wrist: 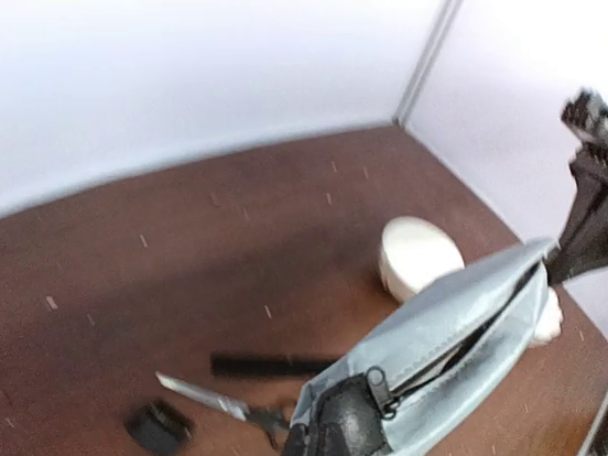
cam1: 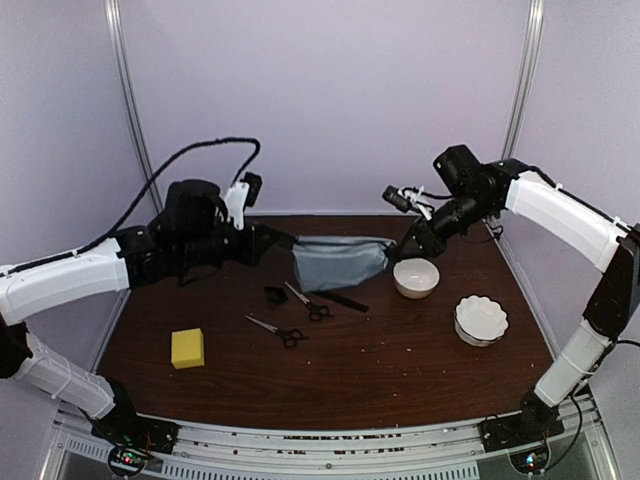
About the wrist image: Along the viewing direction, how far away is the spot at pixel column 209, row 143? 59.3 cm
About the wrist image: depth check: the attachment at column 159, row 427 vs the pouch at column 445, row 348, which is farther the attachment
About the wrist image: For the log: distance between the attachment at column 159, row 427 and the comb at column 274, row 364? 13.6 cm
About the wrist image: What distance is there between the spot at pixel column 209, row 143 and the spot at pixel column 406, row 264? 37.3 cm
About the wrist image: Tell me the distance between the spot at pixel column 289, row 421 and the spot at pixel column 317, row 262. 20.9 cm
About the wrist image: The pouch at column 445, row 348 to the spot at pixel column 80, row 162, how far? 53.3 cm
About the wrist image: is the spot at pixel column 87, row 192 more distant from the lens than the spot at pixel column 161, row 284 yes
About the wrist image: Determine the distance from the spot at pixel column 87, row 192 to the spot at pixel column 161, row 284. 19.3 cm
